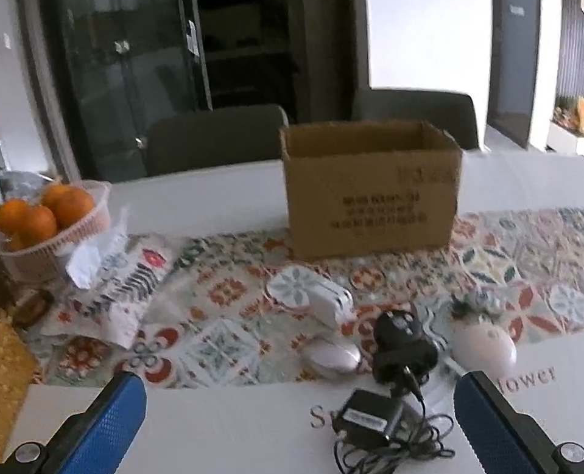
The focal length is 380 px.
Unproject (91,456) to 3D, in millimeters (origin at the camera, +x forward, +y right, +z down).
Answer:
(70, -50, 52)

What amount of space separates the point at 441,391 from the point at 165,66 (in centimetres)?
173.8

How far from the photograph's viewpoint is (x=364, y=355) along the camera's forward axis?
386mm

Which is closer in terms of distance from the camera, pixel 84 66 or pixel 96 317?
pixel 96 317

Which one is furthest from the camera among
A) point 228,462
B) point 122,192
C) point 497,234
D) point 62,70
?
point 62,70

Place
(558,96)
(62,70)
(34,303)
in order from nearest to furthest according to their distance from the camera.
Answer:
(34,303) < (62,70) < (558,96)

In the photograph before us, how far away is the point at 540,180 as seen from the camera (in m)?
0.712

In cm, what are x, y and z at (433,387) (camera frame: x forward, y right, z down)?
(33.0, 14.1, 14.7)

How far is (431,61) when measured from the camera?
1500 millimetres

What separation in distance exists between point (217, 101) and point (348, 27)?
208.0 centimetres

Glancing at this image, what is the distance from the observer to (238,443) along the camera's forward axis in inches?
12.17

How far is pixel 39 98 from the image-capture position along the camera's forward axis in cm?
145.2

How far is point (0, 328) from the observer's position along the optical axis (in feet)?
1.103

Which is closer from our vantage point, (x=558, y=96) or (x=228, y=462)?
(x=228, y=462)

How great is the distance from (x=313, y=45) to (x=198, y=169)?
1117 mm

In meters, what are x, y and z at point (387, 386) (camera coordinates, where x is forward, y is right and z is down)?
(0.348, 0.097, 0.150)

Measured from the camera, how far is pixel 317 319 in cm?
43.6

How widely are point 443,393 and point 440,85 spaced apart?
161.4cm

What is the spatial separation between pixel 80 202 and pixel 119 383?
1.866 feet

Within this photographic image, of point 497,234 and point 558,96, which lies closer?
point 497,234

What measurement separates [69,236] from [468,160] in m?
0.845

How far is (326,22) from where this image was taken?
158.1 cm

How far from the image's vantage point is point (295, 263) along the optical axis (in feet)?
1.738
